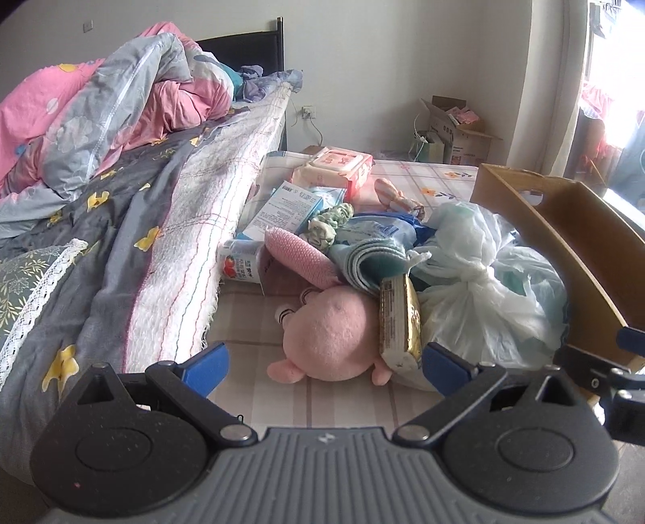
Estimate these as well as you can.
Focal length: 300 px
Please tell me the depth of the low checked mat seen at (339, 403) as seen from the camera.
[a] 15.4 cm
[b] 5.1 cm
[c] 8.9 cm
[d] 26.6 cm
[d] 26.6 cm

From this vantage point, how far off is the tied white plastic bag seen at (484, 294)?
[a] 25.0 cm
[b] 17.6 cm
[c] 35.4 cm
[a] 25.0 cm

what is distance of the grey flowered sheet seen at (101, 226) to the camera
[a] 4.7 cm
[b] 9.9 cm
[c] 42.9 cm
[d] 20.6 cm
[c] 42.9 cm

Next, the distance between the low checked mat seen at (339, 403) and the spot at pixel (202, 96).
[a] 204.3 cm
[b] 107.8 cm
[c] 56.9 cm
[b] 107.8 cm

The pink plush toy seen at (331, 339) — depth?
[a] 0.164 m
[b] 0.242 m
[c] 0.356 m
[b] 0.242 m

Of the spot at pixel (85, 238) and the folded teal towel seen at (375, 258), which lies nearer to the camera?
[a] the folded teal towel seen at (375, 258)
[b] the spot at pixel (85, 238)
[a] the folded teal towel seen at (375, 258)

